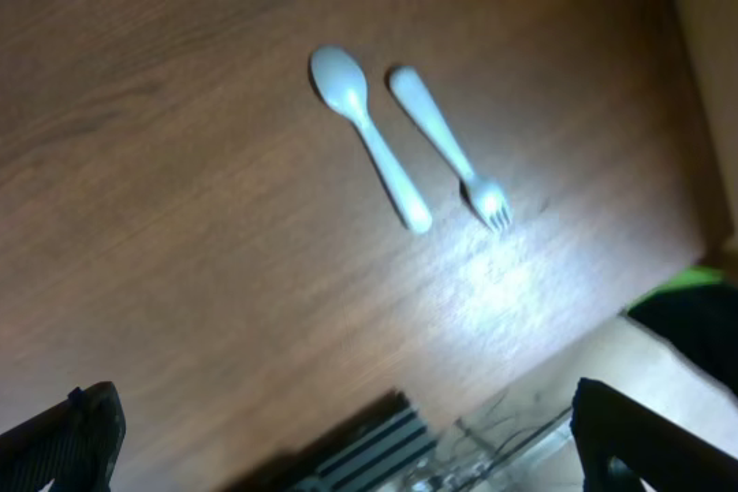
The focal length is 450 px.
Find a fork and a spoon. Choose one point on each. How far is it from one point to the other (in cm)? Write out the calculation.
Fork: at (484, 192), depth ≈ 35.6 cm
Spoon: at (338, 75), depth ≈ 31.3 cm
Difference in the image plane ≈ 14.1 cm
Depth difference = 35.6 − 31.3 = 4.3 cm
Straight-line distance = √(difference in the image plane² + depth difference²) = √(14.1² + 4.3²) = 14.7 cm
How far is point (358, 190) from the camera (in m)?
0.35
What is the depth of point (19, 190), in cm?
30.4
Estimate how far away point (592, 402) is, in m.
0.09
